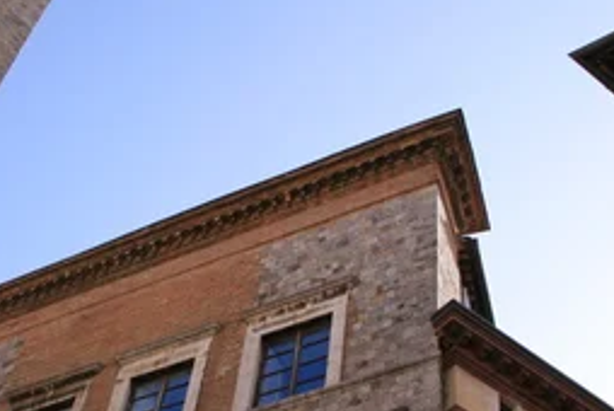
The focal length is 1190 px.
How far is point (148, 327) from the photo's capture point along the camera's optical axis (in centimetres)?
1779

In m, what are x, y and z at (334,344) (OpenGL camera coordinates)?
(0.36, -1.80, -15.36)

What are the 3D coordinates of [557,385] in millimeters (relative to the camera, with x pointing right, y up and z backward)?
(3145, -2269, -14928)

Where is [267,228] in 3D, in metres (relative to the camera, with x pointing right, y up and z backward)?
(-0.61, -0.36, -18.17)

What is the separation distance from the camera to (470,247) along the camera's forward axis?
17985 mm

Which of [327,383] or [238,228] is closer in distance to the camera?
[327,383]

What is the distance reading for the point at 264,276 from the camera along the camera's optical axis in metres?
17.3

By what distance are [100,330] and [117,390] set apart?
1716 millimetres

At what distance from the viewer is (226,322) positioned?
1685 centimetres

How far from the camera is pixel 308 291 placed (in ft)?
54.0

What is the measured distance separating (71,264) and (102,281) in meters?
0.74

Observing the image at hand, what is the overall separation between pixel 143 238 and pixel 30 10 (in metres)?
4.70

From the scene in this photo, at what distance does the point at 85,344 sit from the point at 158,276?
1.54m

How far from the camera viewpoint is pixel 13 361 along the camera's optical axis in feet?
62.6

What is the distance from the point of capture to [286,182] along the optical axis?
1827 centimetres

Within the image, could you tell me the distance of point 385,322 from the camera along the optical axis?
1520 cm

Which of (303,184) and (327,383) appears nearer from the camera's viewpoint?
(327,383)

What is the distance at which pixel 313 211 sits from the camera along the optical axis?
17.8 metres

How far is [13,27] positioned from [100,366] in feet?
17.3

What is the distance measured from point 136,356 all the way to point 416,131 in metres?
5.25

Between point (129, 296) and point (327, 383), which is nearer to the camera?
point (327, 383)
